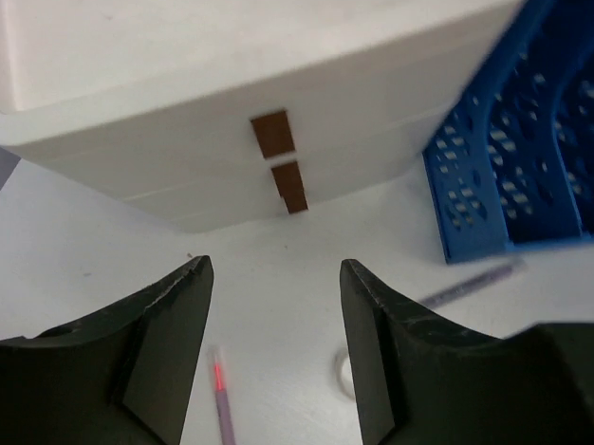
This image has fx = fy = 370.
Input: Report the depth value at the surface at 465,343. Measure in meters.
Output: The depth is 0.066m.
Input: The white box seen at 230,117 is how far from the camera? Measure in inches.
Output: Roughly 7.5in from the viewpoint.
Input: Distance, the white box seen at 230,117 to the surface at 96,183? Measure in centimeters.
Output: approx 10.2cm
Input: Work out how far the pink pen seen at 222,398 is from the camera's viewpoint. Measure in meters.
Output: About 0.367m.
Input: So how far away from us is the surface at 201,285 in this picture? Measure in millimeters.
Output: I'd estimate 134mm.
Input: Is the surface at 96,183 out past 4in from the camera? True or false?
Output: True.
